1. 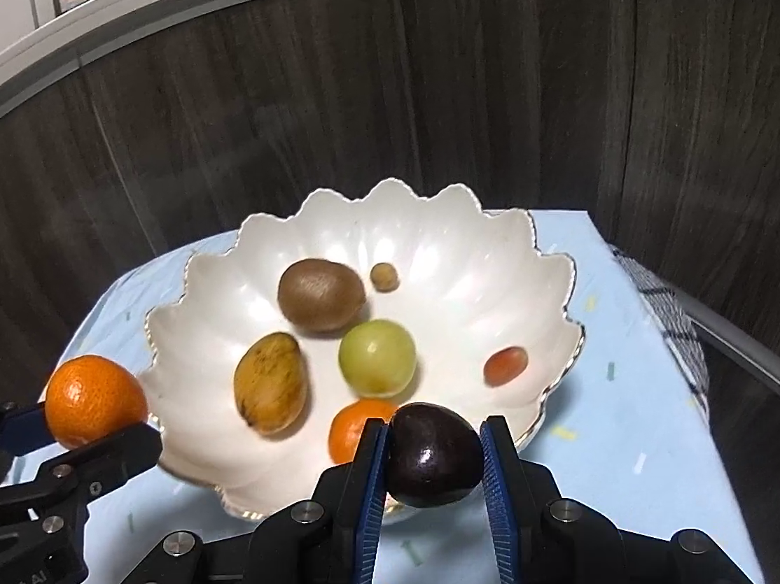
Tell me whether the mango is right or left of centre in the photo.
left
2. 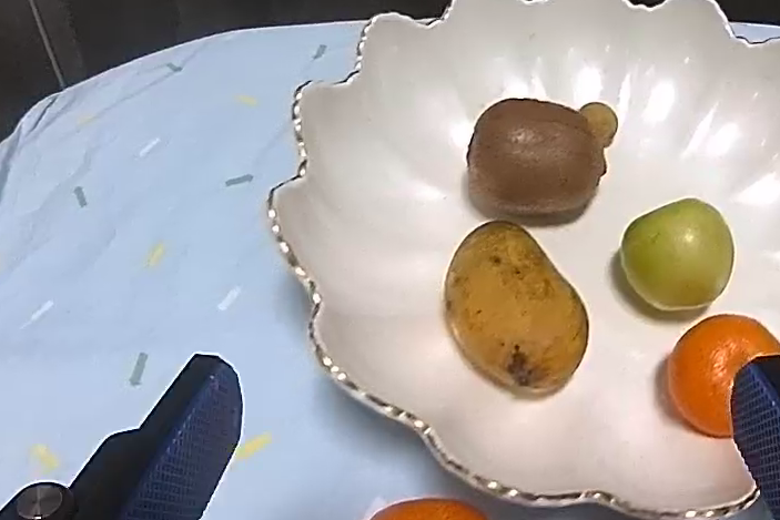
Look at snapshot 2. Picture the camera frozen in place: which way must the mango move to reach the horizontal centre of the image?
left
